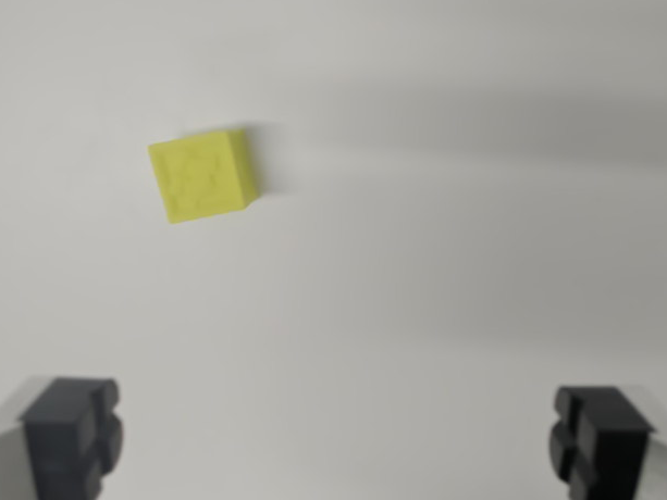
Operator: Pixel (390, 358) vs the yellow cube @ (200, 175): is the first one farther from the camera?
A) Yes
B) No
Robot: A)
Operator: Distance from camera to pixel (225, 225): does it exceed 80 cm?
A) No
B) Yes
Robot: A)
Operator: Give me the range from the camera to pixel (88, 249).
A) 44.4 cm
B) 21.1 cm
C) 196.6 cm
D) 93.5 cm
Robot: A)
